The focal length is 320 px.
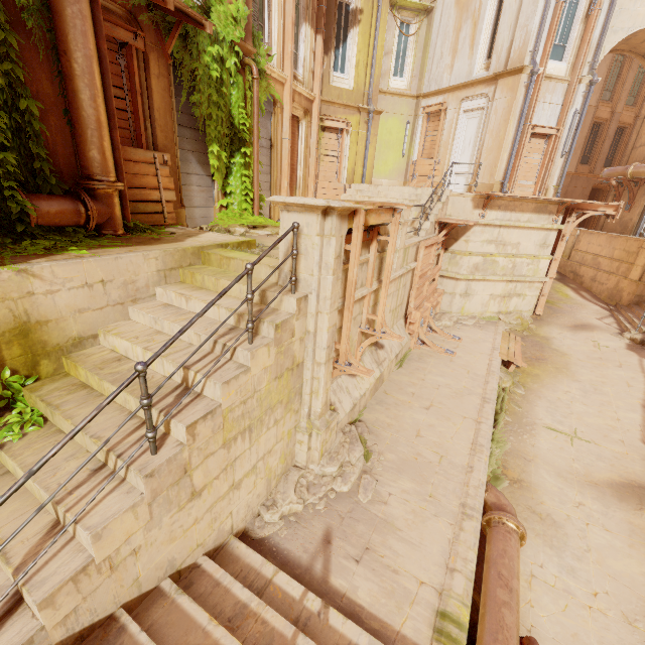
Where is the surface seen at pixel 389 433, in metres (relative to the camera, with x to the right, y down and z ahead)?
(1.44, 2.39, 6.93)

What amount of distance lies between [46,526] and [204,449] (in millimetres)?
1398

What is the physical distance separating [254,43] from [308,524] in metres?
11.9

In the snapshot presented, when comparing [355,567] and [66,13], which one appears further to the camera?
[66,13]

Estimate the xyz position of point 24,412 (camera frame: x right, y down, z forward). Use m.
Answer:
(-3.51, 1.06, 3.80)

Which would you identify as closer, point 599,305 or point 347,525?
point 347,525

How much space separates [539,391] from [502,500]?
532 centimetres

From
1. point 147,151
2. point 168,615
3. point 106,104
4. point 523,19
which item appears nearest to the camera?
point 168,615

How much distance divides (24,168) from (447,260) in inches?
508

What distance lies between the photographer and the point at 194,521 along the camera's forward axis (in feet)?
12.1

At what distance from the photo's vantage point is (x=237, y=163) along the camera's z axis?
30.8ft

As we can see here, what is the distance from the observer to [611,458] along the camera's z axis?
8094 millimetres

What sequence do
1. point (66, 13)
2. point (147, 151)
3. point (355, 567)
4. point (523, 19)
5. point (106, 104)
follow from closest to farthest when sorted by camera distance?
point (355, 567)
point (66, 13)
point (106, 104)
point (147, 151)
point (523, 19)

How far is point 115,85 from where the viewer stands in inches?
253

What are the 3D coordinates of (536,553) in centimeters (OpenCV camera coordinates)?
(413, 447, 623)

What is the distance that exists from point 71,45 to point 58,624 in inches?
282

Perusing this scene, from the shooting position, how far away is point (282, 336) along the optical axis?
435cm

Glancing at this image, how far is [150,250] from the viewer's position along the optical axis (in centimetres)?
505

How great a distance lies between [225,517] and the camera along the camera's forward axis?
4238 mm

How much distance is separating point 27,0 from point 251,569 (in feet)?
27.5

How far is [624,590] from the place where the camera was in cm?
571

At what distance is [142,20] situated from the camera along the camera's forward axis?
6465 mm

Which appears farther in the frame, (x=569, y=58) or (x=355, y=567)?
(x=569, y=58)
